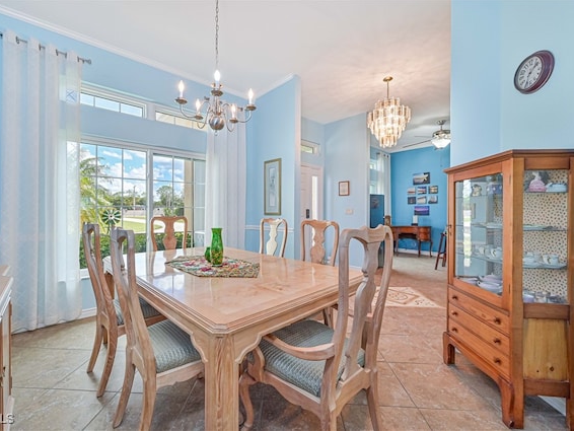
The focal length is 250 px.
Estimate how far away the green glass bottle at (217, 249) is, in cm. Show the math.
Edge pixels: (217, 227), (216, 266)
Physical span ~ 27.7 cm
Span in the image = sqrt((217 - 216)**2 + (266 - 227)**2) = 39 px
Distance = focal length * physical span / span in the image = 250 * 27.7 / 39 = 177.6 cm
